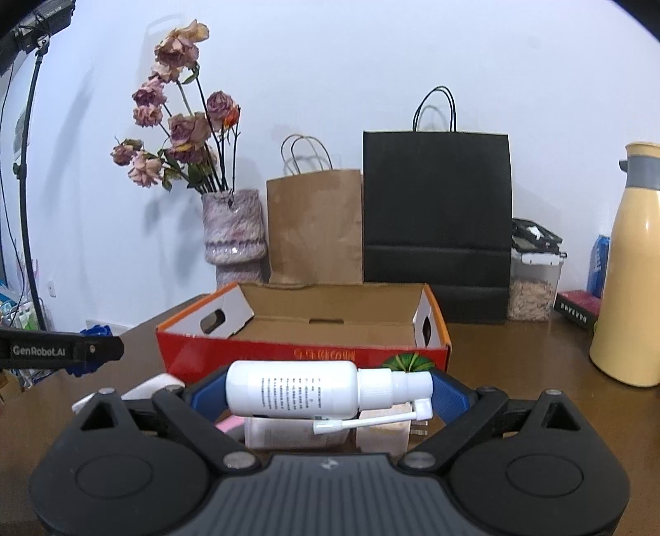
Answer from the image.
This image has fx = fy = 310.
deeper object, pixel (474, 196) vs the white plastic spray bottle located at (297, 394): Pixel (474, 196)
further back: pixel (529, 373) or pixel (350, 129): Pixel (350, 129)
proximity winner pixel (229, 53) vs pixel (545, 188): Pixel (545, 188)
camera range to pixel (289, 246): 61cm
